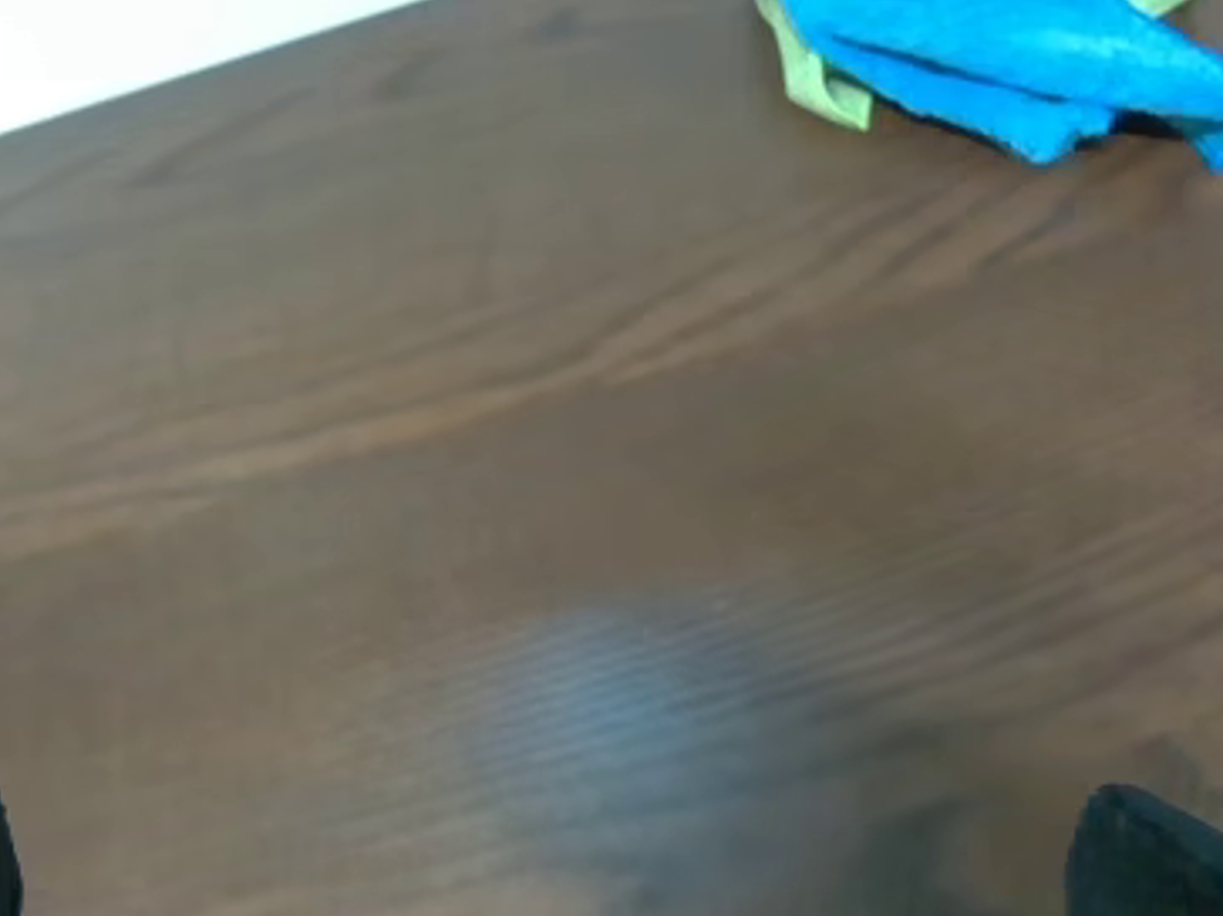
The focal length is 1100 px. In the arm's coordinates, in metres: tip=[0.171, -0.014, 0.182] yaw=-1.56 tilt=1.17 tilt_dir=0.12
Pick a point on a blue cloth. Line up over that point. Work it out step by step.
Blue cloth: pixel (958, 11)
Going straight down, the gripper lands: below the image
Gap right in the image ≈ 0.137 m
Gap up in the image ≈ 0.383 m
Image right, in the arm's axes = (cos(yaw), sin(yaw)) = (cos(-1.56), sin(-1.56)) = (0.011, -1.000)
Image up, in the arm's axes = (-sin(yaw), cos(yaw)) = (1.000, 0.011)
Move = gap right · image right + gap up · image up = 0.137 · (0.011, -1.000) + 0.383 · (1.000, 0.011) = (0.385, -0.133) m
Goal = tip + move = (0.171, -0.014) + (0.385, -0.133) = (0.556, -0.147) m
Distance to move = √(0.385² + (-0.133)²) = 0.407 m
Lined up already (within 0.02 m)? 0.407 ≥ 0.02, so no
